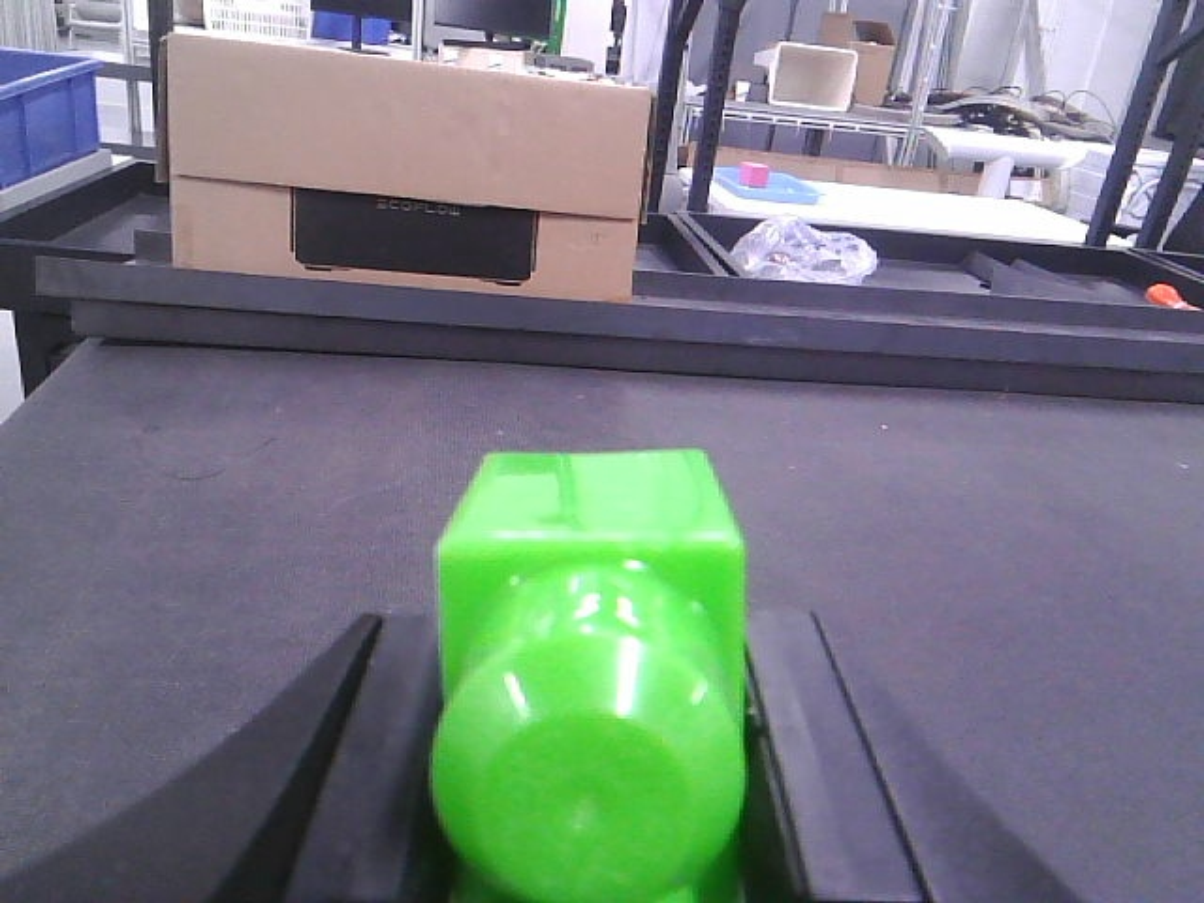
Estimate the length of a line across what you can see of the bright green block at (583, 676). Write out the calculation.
Real size ≈ 2.9 cm
Endpoints: (441, 676), (745, 676)
Size in the image = 745 - 441 = 304 px
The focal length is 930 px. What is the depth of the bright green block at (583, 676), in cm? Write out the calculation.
Depth = focal length × real size / size in the image = 930 × 2.9 / 304 = 8.9 cm
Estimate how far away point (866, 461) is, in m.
0.85
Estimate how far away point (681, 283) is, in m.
1.18
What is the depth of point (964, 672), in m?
0.59
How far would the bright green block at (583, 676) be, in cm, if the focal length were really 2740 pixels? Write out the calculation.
Depth = focal length × real size / size in the image = 2740 × 2.9 / 304 = 26.1 cm
